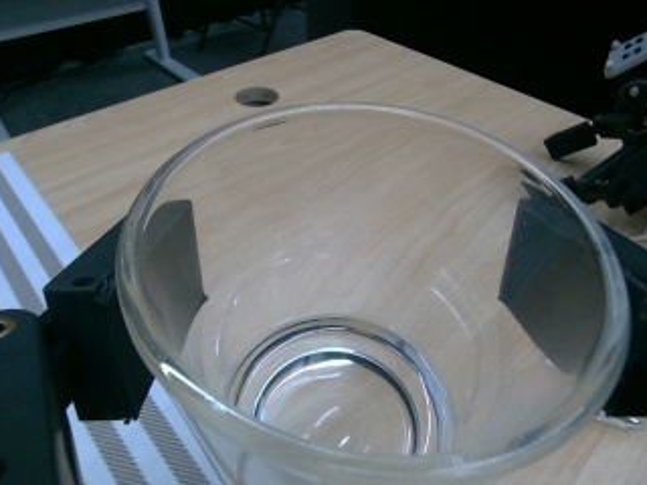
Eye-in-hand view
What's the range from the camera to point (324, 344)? 148 mm.
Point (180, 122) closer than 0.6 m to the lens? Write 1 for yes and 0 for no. 1
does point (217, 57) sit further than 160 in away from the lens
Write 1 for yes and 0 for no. 0
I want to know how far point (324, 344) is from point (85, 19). 2025 mm.
